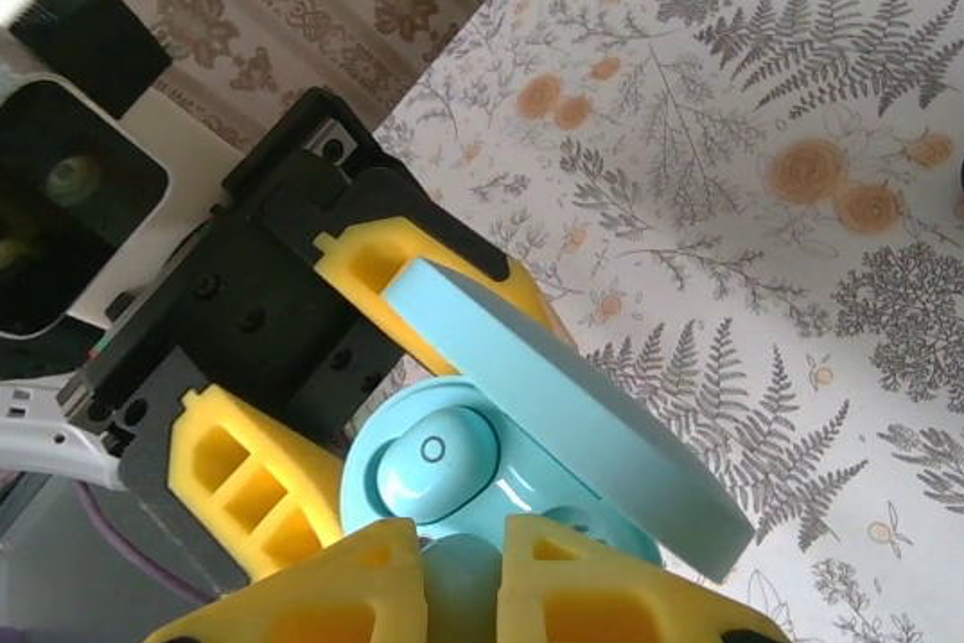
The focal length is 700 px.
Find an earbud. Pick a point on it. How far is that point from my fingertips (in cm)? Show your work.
Where the fingertips would meet: at (459, 554), depth ~ 9.3 cm
Earbud: at (438, 466), depth ~ 11.0 cm
Ahead = object depth - fingertip depth = 11.0 - 9.3 = 1.7 cm
Right of the fingertips ~ -0.3 cm
Down from the fingertips ~ -0.8 cm
Distance = sqrt(ahead**2 + right**2 + down**2) = sqrt(1.7**2 + (-0.3)**2 + (-0.8)**2) = 1.9 cm
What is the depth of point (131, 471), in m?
0.14
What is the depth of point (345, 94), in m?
0.71
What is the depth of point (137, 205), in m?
0.13
